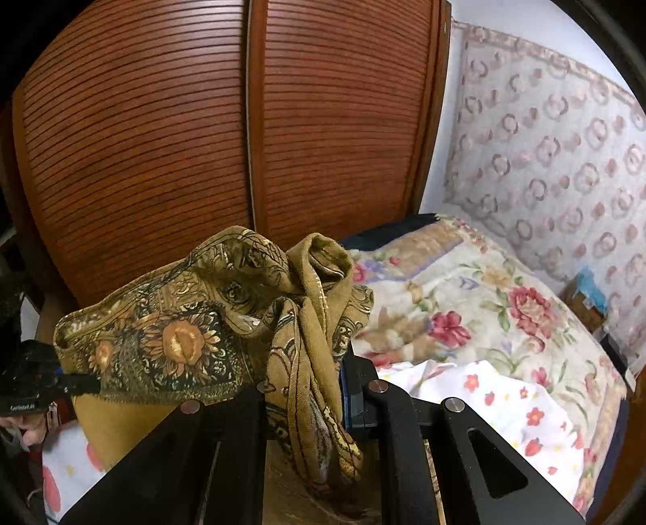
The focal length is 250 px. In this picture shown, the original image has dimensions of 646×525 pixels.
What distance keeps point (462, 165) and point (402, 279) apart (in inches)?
47.55

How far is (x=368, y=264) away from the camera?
76.2 cm

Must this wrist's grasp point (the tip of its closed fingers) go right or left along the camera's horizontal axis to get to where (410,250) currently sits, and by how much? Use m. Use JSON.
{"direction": "right", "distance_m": 0.304}

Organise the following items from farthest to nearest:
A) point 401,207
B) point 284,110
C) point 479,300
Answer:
point 401,207 → point 479,300 → point 284,110

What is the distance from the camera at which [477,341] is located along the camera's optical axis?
59.9 centimetres

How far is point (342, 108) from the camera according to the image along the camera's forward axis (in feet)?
2.17

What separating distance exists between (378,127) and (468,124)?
0.94 meters

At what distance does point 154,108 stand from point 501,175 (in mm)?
1724

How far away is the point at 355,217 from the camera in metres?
1.00

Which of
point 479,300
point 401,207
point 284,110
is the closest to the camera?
point 284,110

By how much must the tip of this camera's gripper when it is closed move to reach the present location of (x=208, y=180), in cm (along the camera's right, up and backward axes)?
(-31.9, 29.5, -46.9)

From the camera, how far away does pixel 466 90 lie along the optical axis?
3.467 ft

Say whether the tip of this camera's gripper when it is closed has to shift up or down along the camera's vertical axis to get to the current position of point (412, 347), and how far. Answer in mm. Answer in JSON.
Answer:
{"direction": "down", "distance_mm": 147}

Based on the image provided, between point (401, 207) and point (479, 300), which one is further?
point (401, 207)

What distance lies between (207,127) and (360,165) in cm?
55.9

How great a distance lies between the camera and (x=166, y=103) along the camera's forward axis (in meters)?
0.40

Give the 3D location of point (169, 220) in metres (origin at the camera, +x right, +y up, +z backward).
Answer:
(-0.432, 0.152, -0.592)

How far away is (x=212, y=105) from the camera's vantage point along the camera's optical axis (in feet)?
1.55

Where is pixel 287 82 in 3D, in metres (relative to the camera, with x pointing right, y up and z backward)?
(-0.099, 0.519, -0.520)

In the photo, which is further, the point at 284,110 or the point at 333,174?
the point at 333,174

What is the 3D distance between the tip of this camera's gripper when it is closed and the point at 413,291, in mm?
650

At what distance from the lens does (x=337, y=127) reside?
2.307ft

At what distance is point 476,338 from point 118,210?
1052 mm

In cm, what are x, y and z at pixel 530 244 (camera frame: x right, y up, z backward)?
(131.8, 19.4, -117.6)

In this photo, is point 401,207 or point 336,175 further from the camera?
point 401,207

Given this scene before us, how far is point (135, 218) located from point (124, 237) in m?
0.07

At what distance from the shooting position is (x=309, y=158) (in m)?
0.72
